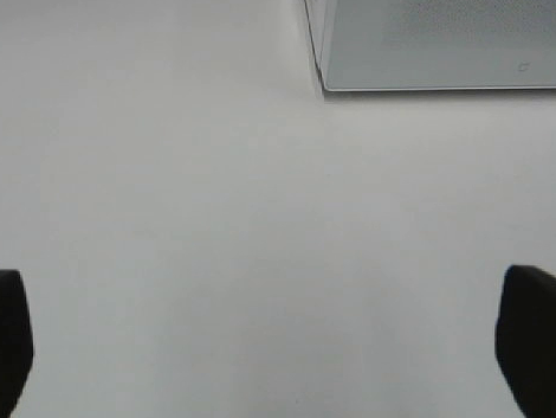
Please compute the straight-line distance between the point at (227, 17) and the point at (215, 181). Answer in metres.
0.219
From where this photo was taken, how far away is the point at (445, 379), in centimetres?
35.9
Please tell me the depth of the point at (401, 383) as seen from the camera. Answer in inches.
14.0
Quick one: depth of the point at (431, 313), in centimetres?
38.5
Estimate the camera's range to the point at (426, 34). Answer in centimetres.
46.3
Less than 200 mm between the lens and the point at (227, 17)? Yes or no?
No.
